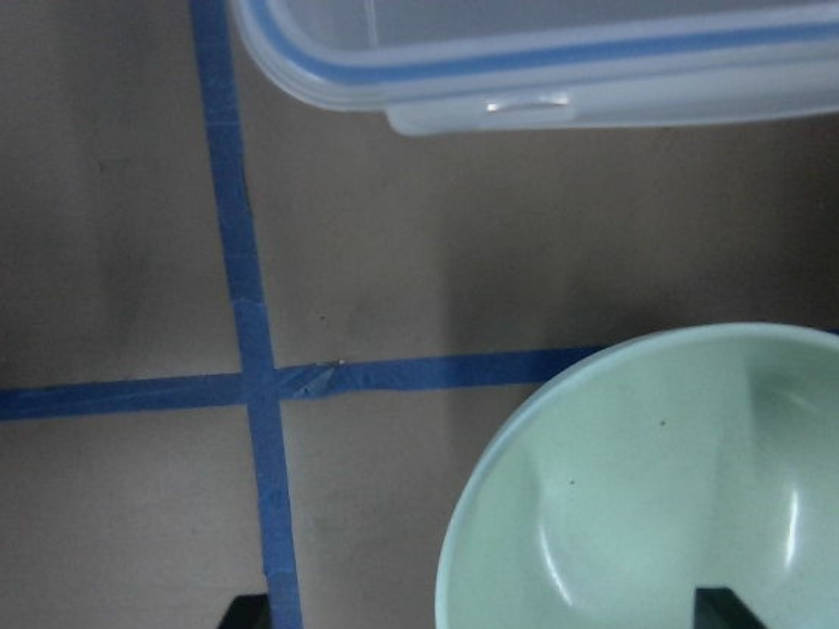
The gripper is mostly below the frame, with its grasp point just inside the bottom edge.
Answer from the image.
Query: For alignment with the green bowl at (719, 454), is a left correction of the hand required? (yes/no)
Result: No
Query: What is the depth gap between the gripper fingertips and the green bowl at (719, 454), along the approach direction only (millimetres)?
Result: It's 49mm.
